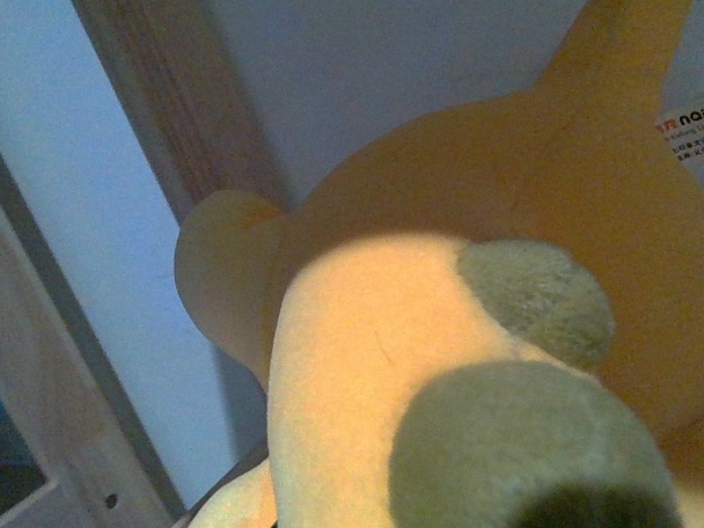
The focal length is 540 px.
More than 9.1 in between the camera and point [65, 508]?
Yep

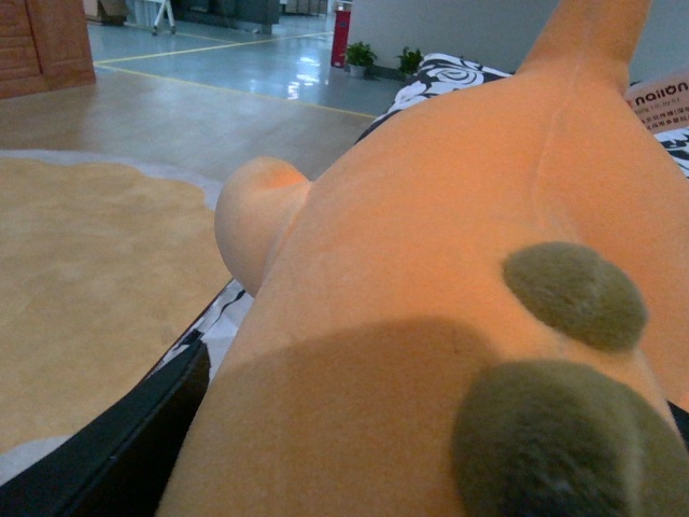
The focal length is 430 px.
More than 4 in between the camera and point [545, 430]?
Nope

